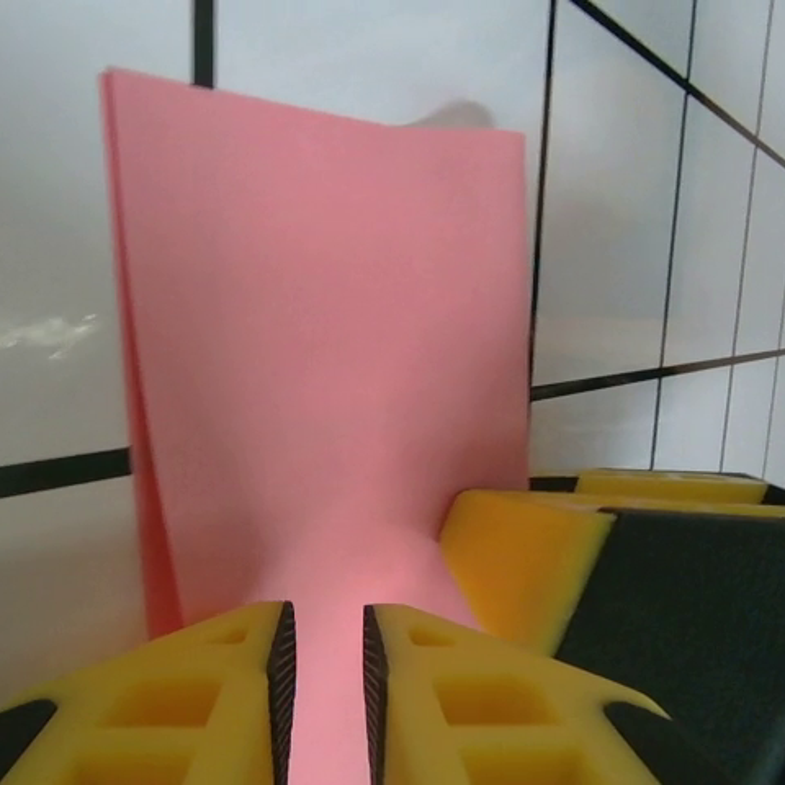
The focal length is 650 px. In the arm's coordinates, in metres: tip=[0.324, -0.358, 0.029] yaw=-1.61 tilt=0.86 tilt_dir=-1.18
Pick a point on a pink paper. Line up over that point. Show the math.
Pink paper: at (326, 285)
Where the gripper would land: (247, 593)
Gap right in the picture: about 0.017 m
Gap up in the picture: about 0.050 m
Picture right, in the arm's axes = (cos(yaw), sin(yaw)) = (cos(-1.61), sin(-1.61)) = (-0.039, -0.999)
Picture up, in the arm's axes = (-sin(yaw), cos(yaw)) = (0.999, -0.039)
Move = gap right * picture right + gap up * picture up = 0.017 * (-0.039, -0.999) + 0.050 * (0.999, -0.039) = (0.049, -0.019) m
New position = tip + move = (0.324, -0.358) + (0.049, -0.019) = (0.373, -0.377) m
Length of the move = sqrt(0.049^2 + (-0.019)^2) = 0.053 m
Lined up to begin with (within 0.02 m)? 0.053 >= 0.02, so no
